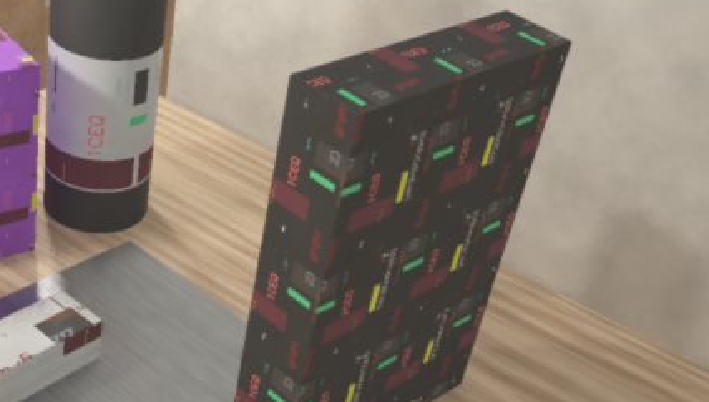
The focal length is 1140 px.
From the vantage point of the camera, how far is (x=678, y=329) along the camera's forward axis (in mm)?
1065

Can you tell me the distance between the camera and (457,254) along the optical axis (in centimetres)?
72.9

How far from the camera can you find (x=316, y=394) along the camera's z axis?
0.682m

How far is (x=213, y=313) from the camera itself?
0.856 m

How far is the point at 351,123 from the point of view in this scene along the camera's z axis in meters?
0.575

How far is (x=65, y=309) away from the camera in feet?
2.530

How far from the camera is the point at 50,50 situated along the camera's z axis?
2.806ft

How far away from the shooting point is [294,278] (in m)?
0.639
